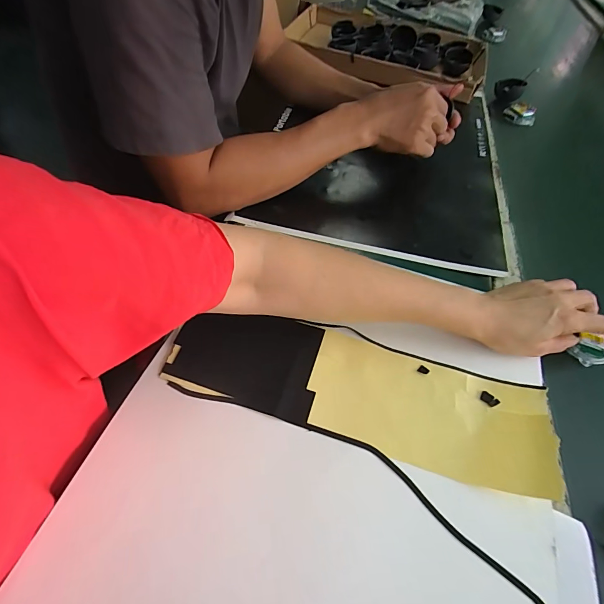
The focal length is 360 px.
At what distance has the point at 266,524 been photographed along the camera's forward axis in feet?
0.96

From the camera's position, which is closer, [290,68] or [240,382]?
[240,382]

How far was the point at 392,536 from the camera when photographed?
284mm

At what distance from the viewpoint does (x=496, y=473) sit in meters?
0.30

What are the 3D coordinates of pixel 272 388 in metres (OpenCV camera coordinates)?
(-0.027, 0.080, 0.336)

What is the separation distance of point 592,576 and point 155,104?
533 millimetres

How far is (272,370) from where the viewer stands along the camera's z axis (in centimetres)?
34.5

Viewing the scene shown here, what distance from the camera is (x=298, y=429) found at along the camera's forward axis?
1.058ft

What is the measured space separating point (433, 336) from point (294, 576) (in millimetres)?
255

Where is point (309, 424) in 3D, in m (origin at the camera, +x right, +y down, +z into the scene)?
(0.007, 0.110, 0.324)

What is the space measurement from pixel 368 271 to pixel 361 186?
0.954ft

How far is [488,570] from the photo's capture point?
0.27 metres

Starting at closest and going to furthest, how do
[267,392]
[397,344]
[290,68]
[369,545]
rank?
[369,545] → [267,392] → [397,344] → [290,68]

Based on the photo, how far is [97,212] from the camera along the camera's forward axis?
202 mm

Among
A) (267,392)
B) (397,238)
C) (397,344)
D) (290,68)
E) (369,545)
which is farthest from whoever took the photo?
(290,68)

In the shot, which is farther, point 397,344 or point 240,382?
point 397,344

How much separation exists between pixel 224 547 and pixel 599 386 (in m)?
0.41

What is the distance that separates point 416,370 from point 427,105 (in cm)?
34.4

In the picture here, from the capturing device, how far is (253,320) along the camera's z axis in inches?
14.36

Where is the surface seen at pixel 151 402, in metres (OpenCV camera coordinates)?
(-0.135, 0.091, 0.326)

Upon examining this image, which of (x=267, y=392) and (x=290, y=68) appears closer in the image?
(x=267, y=392)

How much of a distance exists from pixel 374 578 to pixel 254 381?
179mm

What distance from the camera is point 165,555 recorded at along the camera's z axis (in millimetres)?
277
